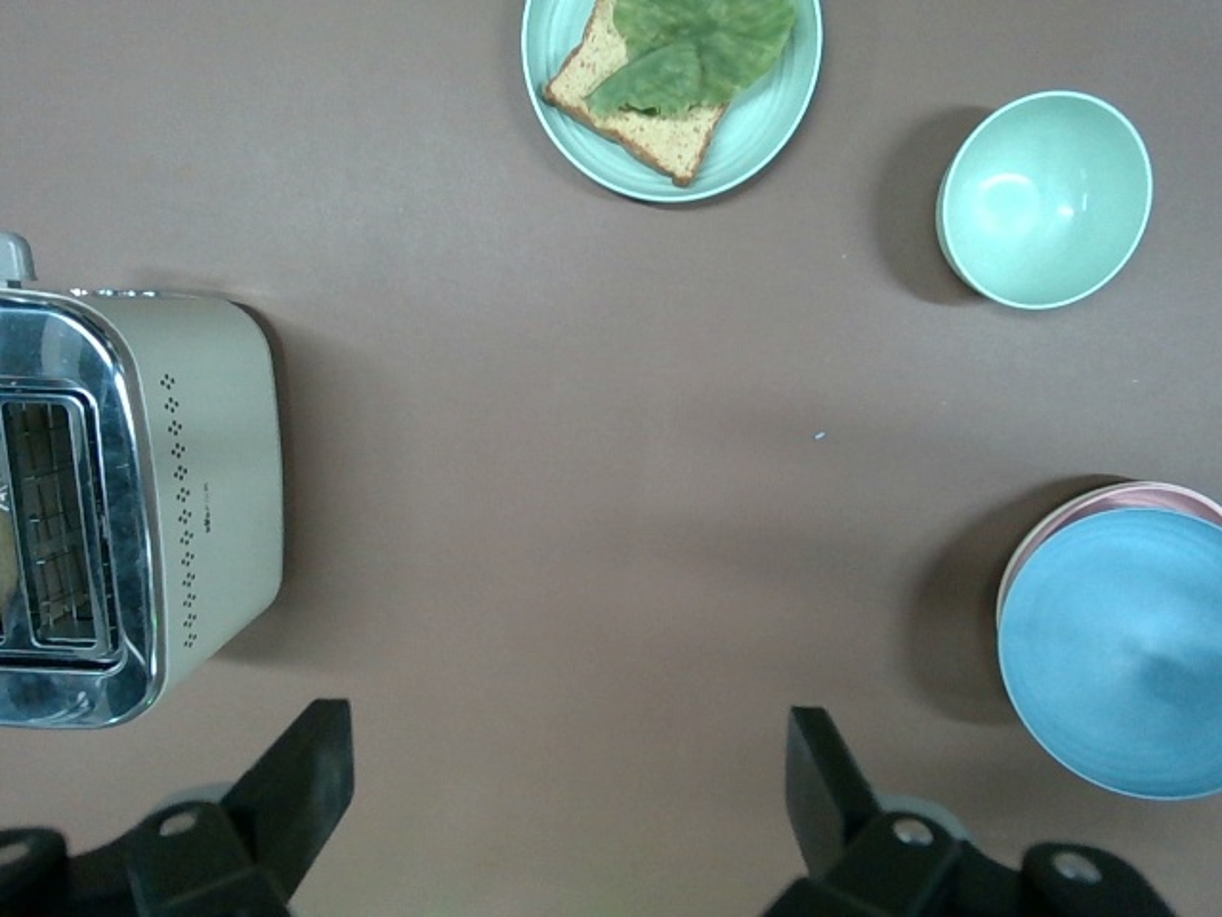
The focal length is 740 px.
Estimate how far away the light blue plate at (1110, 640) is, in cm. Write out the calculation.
Actual size ≈ 21.2 cm
Edges: (1110, 512), (1110, 788)
Size in pixels = 788 - 512 = 276 px
Depth = focal length * actual size / size in pixels = 740 * 21.2 / 276 = 56.8 cm
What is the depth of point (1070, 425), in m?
0.558
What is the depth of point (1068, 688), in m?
0.581
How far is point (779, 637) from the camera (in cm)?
59.7
